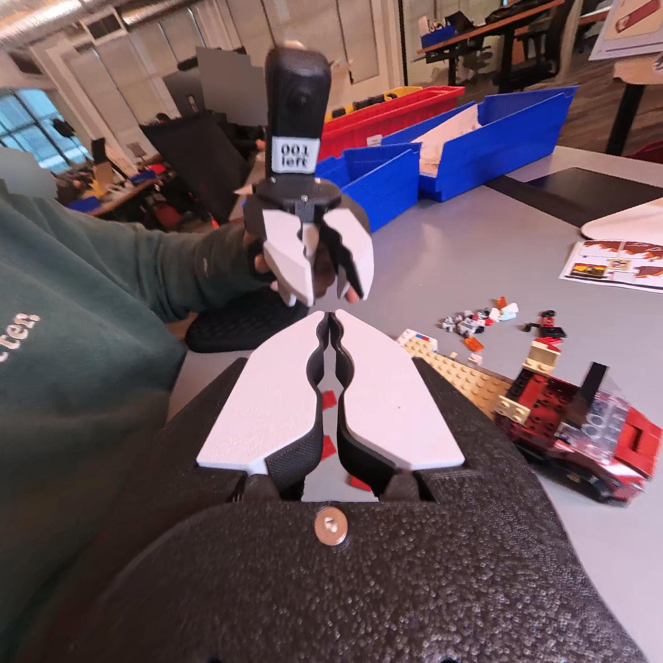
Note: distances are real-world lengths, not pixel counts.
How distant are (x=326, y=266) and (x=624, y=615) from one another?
271 mm

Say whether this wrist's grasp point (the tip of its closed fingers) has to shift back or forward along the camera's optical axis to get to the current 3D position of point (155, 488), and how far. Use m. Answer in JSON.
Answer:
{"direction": "back", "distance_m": 0.085}

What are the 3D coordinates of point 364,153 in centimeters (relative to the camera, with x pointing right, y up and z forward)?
(6.9, 37.9, 59.0)

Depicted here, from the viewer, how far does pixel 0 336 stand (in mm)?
201

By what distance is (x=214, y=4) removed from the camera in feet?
15.06

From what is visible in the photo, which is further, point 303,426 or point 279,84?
point 279,84

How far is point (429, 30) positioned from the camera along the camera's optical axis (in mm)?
2821

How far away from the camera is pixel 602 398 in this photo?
0.17m

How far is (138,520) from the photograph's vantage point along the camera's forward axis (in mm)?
54

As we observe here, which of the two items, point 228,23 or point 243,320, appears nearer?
point 243,320

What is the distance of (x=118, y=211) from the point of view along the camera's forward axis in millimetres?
3121

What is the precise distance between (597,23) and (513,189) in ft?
24.55

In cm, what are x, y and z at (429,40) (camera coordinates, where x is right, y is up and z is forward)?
(98.1, 292.6, 279.8)

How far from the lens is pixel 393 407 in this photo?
78mm

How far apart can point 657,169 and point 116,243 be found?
0.78 m

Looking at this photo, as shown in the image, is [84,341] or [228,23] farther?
[228,23]

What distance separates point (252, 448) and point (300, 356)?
0.122ft

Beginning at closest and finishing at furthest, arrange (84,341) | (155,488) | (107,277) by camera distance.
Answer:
(155,488) < (84,341) < (107,277)

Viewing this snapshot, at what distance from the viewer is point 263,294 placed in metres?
0.42

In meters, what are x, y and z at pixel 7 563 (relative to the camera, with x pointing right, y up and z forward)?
(-0.188, -0.135, 0.161)

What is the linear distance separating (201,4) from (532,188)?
702.5 centimetres

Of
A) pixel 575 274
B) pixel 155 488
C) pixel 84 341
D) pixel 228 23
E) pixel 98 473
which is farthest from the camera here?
pixel 228 23

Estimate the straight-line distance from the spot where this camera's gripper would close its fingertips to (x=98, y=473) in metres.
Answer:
0.23

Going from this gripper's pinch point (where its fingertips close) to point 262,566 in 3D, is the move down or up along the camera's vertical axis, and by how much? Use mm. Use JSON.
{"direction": "down", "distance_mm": 46}

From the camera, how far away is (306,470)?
0.07m

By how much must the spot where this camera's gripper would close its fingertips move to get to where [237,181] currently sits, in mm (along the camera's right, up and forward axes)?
(-416, 658, 1091)

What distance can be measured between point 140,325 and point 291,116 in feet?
0.94
